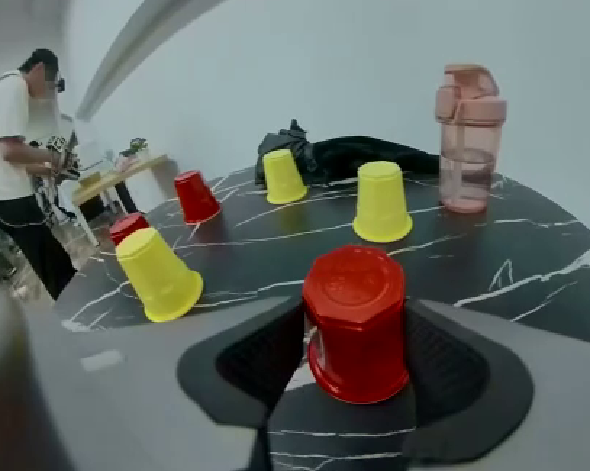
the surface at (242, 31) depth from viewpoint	59.9 centimetres
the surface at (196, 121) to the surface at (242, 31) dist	53.0 centimetres
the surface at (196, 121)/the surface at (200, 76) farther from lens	the surface at (196, 121)
